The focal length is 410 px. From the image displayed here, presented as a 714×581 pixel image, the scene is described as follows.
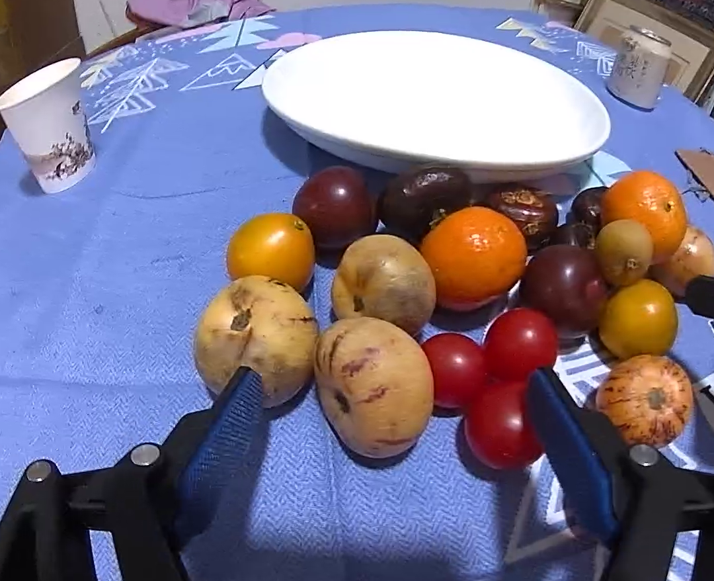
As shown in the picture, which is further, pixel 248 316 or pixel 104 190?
pixel 104 190

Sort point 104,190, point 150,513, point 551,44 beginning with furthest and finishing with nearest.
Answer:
point 551,44 → point 104,190 → point 150,513

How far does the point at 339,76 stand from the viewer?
31.3cm

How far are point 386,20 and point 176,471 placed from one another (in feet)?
1.885

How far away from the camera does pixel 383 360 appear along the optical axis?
11.4 centimetres

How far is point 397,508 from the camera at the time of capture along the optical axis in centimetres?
12.3

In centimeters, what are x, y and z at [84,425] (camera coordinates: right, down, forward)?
(-11.5, 5.7, 13.6)

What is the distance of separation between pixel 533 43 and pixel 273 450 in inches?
22.43

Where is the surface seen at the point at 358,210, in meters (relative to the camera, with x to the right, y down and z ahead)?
(0.001, -0.034, 0.171)

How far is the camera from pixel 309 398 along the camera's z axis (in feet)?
0.493

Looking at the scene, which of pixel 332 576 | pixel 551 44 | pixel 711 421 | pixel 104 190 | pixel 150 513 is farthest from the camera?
pixel 551 44

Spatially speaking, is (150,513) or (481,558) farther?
(481,558)

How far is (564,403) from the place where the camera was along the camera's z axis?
8.8 cm

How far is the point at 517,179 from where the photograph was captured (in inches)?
7.85

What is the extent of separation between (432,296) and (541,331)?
42 mm

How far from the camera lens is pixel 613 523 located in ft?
0.179

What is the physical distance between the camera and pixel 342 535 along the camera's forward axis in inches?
4.59

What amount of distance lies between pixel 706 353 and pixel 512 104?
0.248 meters

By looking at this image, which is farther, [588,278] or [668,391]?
[588,278]

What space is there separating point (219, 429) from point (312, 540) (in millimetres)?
60

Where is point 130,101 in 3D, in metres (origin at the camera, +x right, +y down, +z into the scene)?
(-0.235, -0.185, 0.334)

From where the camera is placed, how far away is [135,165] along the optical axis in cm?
25.5

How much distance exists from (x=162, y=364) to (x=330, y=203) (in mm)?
100
